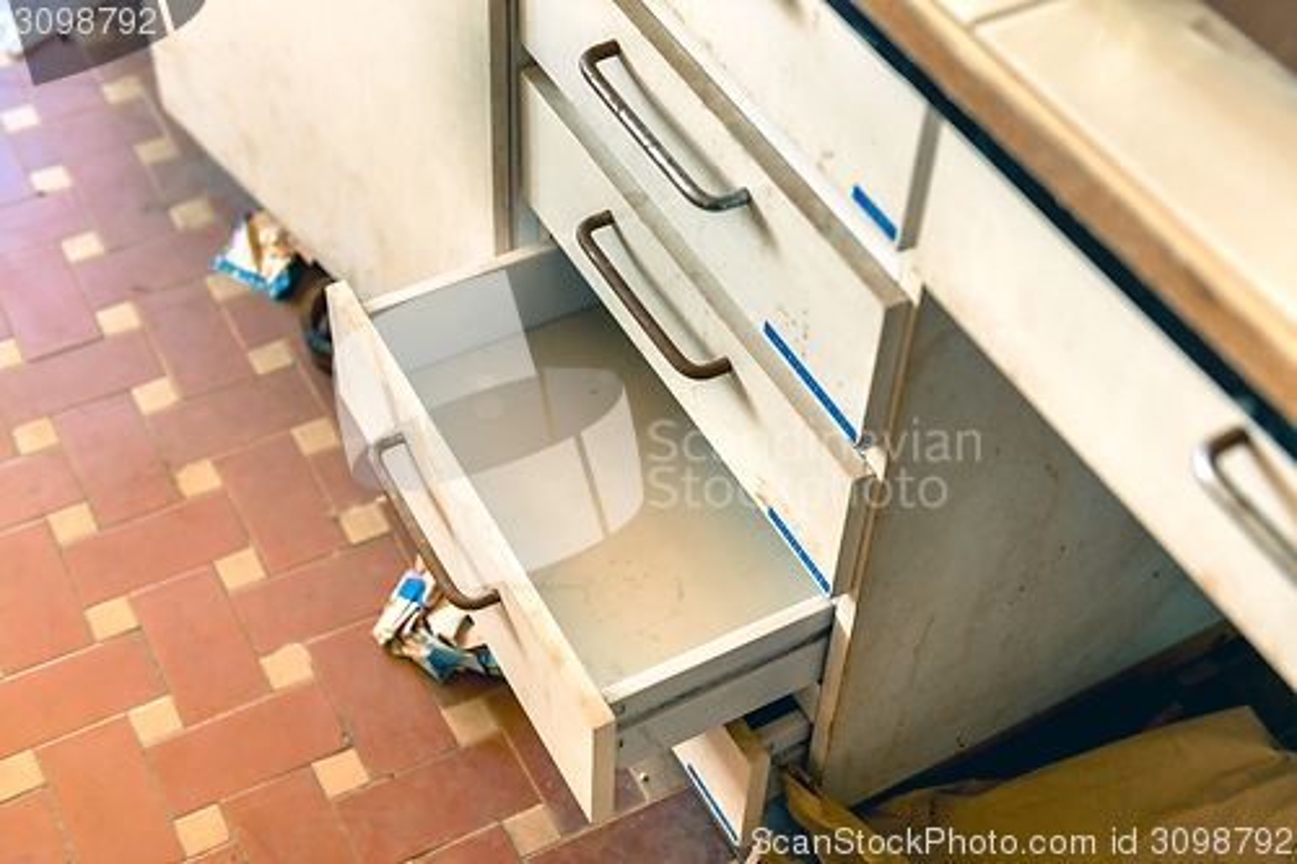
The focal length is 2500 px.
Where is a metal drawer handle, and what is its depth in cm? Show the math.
Position in the image: (418, 533)
Opposite edges: (372, 444), (470, 611)
Span in pixels = √((470 - 372)² + (611 - 444)²) = 194 px
Physical span ≈ 12.7 cm
Depth = focal length × physical span / span in pixels = 2500 × 12.7 / 194 = 163.7 cm
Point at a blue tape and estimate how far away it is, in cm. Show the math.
Position in the image: (810, 382)
Opposite edges: (766, 323), (857, 439)
Span in pixels = √((857 - 766)² + (439 - 323)²) = 147 px
Physical span ≈ 8.9 cm
Depth = focal length × physical span / span in pixels = 2500 × 8.9 / 147 = 151.4 cm
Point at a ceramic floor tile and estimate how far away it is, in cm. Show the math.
Position in the image: (245, 748)
Opposite edges: (159, 782), (335, 714)
Span in pixels = √((335 - 159)² + (782 - 714)²) = 189 px
Physical span ≈ 14.5 cm
Depth = focal length × physical span / span in pixels = 2500 × 14.5 / 189 = 191.8 cm
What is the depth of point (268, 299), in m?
2.245
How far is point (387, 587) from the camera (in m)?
2.019
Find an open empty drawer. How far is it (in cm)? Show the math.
Position in the image: (574, 512)
Opposite edges: (341, 284), (730, 720)
Span in pixels = √((730 - 341)² + (720 - 284)²) = 584 px
Physical span ≈ 40.2 cm
Depth = focal length × physical span / span in pixels = 2500 × 40.2 / 584 = 172.1 cm
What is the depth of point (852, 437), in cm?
147.8
